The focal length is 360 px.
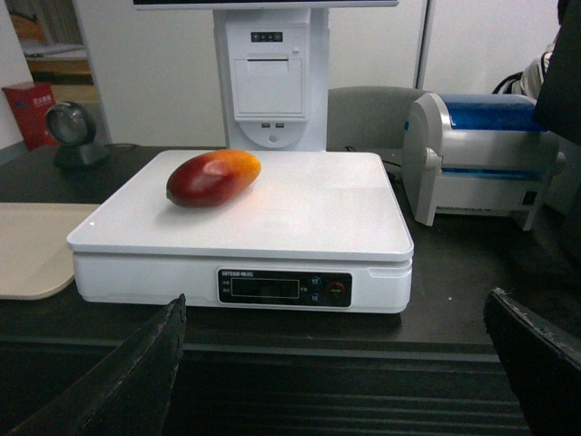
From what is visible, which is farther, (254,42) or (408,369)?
(254,42)

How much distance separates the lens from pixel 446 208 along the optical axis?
0.572m

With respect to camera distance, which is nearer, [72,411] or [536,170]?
[72,411]

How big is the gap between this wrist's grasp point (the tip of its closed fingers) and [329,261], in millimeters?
259

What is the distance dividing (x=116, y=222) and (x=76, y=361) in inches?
6.27

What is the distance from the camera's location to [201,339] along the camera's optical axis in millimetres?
378

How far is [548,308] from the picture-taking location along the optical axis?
0.411m

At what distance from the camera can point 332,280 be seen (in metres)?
0.362

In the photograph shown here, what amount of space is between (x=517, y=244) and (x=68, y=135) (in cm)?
85.6

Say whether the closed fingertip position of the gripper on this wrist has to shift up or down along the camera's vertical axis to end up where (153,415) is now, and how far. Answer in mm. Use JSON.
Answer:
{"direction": "down", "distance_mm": 20}

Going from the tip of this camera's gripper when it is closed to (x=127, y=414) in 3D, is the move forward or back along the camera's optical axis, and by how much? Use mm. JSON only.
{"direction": "back", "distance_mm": 29}

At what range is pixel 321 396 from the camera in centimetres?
41.5

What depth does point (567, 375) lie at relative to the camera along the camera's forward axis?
0.071 metres

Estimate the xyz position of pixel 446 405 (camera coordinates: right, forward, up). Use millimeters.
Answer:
(170, 416, -205)

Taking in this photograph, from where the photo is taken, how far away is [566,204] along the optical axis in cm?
58.4

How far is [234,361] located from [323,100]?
1.459 feet

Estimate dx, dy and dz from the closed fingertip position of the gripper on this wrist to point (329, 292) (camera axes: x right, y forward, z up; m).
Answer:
(0.023, 0.264, -0.044)

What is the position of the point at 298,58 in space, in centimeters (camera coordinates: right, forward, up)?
(0.2, 56.4, 25.9)

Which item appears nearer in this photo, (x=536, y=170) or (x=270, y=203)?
(x=270, y=203)

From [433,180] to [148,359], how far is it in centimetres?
50.6

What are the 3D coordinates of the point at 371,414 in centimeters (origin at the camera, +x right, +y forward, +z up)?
(8.8, 42.8, -22.1)

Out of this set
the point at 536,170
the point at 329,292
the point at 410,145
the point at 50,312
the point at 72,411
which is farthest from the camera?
the point at 410,145

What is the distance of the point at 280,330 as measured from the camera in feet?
1.248

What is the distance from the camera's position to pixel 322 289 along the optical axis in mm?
364

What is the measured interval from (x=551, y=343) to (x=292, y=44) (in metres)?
0.568

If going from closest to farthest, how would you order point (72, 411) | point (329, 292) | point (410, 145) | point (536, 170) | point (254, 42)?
point (72, 411)
point (329, 292)
point (536, 170)
point (254, 42)
point (410, 145)

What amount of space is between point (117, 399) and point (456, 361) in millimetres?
388
